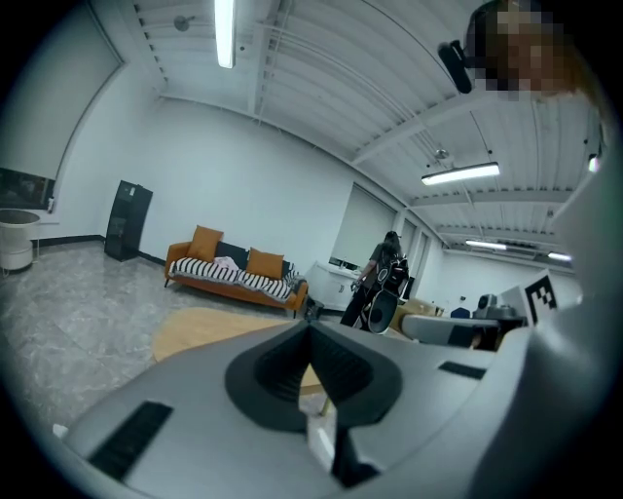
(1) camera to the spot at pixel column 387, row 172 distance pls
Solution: Approximately 2.52 metres.
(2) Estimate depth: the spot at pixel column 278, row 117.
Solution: It's 1.85 metres away.
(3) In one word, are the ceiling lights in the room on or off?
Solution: On
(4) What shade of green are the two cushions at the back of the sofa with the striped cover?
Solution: They aren't green; they are orange-brown.
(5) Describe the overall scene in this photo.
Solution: A wide fisheye view shows a pale-walled room with a marbled grey floor, seating against the far wall and a tall dark cabinet in the corner. A gripper with dark jaws fills the foreground in front of a light wooden surface. Someone in dark clothes stands farther back, and another person's pixelated head is at the top right.
